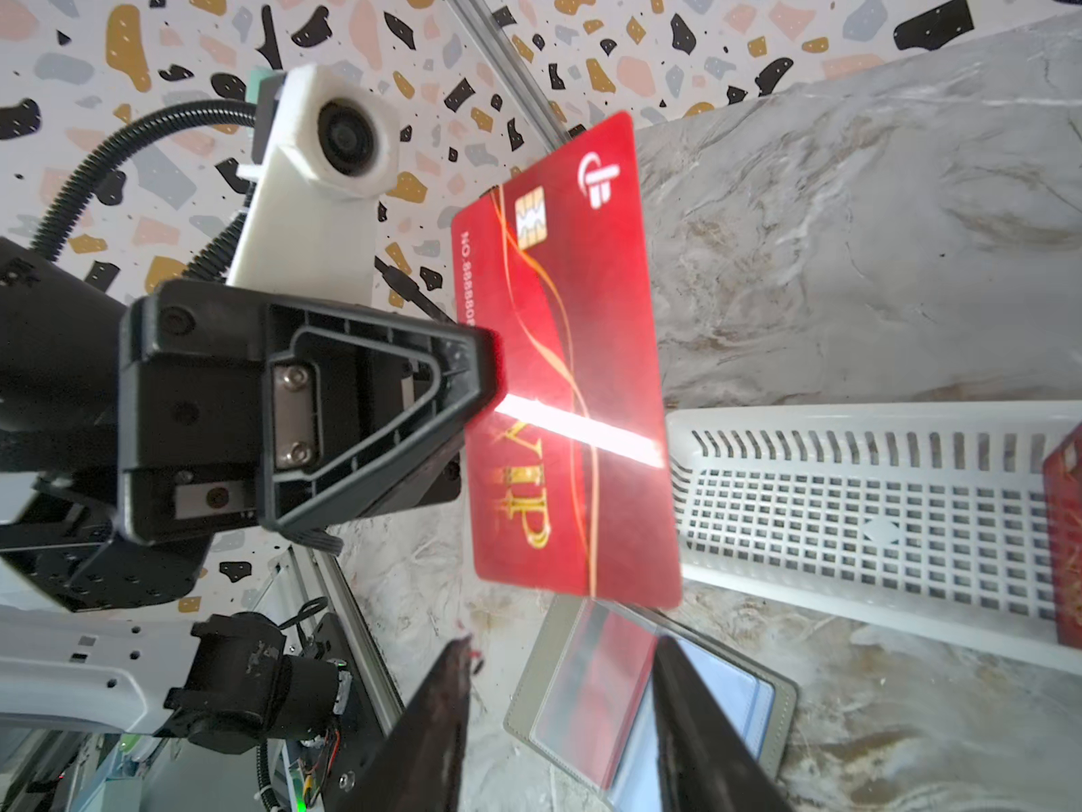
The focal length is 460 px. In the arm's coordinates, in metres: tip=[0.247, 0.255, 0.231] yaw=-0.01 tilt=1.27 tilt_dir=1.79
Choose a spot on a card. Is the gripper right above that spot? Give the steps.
Card: at (567, 455)
Spot straight below the gripper: (818, 769)
Gap right in the image ~ 0.016 m (measured parallel to the ground, though from here the point appears left of the landing spot)
Gap up in the image ~ 0.031 m
Image right, in the arm's axes = (cos(yaw), sin(yaw)) = (cos(-0.01), sin(-0.01)) = (1.000, -0.010)
Image up, in the arm's axes = (-sin(yaw), cos(yaw)) = (0.010, 1.000)
Move = gap right * image right + gap up * image up = 0.016 * (1.000, -0.010) + 0.031 * (0.010, 1.000) = (0.016, 0.031) m
Target = tip + move = (0.247, 0.255) + (0.016, 0.031) = (0.263, 0.286) m
Distance to move = sqrt(0.016**2 + 0.031**2) = 0.035 m
Lined up (within 0.02 m)? 0.035 >= 0.02, so no
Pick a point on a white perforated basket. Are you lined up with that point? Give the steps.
White perforated basket: at (874, 514)
Spot straight below the gripper: (818, 769)
Gap right in the image ~ 0.069 m
Gap up in the image ~ 0.106 m
Image right, in the arm's axes = (cos(yaw), sin(yaw)) = (cos(-0.01), sin(-0.01)) = (1.000, -0.010)
Image up, in the arm's axes = (-sin(yaw), cos(yaw)) = (0.010, 1.000)
Move = gap right * image right + gap up * image up = 0.069 * (1.000, -0.010) + 0.106 * (0.010, 1.000) = (0.070, 0.105) m
Target = tip + move = (0.247, 0.255) + (0.070, 0.105) = (0.317, 0.360) m
Distance to move = sqrt(0.070**2 + 0.105**2) = 0.126 m
Lined up (within 0.02 m)? 0.126 >= 0.02, so no
